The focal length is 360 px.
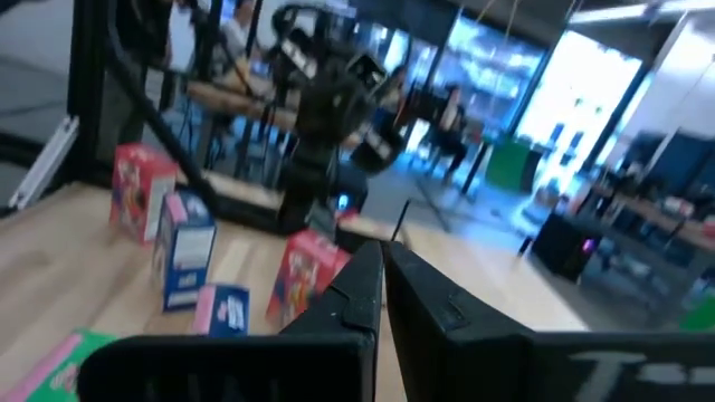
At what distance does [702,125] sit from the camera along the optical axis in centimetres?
399.0

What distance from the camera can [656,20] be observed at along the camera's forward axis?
410.7 cm

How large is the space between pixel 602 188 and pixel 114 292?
14.549 ft

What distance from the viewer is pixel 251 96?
2.164 meters

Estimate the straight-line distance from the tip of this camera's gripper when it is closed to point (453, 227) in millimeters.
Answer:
3723

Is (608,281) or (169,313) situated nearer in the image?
(169,313)

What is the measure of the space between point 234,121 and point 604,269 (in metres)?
3.832

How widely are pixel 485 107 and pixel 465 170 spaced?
0.810m

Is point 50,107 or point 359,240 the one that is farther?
point 50,107

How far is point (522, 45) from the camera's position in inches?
165.48

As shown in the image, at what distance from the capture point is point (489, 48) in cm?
420.0

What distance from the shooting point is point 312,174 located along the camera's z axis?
61.3 centimetres

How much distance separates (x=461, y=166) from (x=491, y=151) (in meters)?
0.408

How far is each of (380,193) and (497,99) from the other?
192.7 centimetres

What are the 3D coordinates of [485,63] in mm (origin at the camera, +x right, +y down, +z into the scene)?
(1527, -1599, 4255)

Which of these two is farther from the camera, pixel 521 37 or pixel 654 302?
pixel 521 37

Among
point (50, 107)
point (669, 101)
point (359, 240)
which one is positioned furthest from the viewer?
point (669, 101)

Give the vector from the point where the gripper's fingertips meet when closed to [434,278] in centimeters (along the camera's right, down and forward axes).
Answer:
(0.6, -0.1, -3.0)

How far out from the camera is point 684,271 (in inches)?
115.08

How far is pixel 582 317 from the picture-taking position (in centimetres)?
272.2

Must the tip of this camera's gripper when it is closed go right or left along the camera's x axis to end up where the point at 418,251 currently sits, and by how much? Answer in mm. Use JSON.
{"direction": "right", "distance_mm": 66}

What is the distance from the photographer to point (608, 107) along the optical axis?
4379 millimetres

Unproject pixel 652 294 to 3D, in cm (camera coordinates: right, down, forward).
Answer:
(264.4, 85.5, 318.6)

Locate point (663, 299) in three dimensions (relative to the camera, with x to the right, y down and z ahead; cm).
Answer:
(257.8, 85.3, 300.5)

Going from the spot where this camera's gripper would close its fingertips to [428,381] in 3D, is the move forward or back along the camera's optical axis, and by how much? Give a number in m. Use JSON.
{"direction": "back", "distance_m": 0.043}

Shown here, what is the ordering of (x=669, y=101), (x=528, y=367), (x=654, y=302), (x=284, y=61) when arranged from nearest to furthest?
(x=528, y=367)
(x=284, y=61)
(x=654, y=302)
(x=669, y=101)

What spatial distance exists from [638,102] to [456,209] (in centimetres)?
246.9
